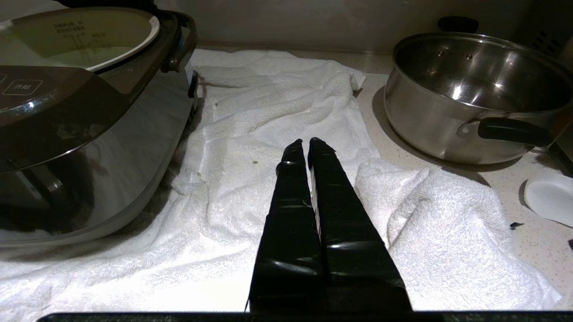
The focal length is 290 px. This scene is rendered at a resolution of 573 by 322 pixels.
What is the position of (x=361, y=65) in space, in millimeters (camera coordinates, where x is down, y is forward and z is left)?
(-213, 619, -159)

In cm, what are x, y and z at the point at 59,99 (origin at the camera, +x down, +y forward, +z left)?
(-4.8, 21.4, 16.9)

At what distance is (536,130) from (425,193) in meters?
0.145

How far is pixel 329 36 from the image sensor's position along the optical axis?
61.8cm

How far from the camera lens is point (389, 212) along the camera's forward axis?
1.123 ft

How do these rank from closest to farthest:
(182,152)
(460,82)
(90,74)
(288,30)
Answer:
1. (90,74)
2. (182,152)
3. (460,82)
4. (288,30)

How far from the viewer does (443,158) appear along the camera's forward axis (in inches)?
17.04

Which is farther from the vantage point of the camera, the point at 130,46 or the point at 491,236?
the point at 130,46

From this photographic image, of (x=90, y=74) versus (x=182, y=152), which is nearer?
(x=90, y=74)

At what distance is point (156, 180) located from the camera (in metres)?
0.335

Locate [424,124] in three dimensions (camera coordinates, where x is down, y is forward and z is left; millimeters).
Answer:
(-57, 411, -196)

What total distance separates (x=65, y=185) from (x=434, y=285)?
0.344 metres

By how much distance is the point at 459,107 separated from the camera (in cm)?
36.5

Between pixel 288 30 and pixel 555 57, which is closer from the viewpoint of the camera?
pixel 555 57

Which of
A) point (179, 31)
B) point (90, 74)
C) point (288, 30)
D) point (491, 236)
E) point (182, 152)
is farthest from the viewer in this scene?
point (288, 30)

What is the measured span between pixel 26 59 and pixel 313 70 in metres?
0.449

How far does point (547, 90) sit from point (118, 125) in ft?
1.882

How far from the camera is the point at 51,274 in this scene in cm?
30.5

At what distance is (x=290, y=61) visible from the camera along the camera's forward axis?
0.594 meters

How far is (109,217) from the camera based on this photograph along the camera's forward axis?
28.3cm

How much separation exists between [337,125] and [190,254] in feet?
0.999

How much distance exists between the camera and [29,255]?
0.327 metres

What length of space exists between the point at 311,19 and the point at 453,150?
1.269 feet
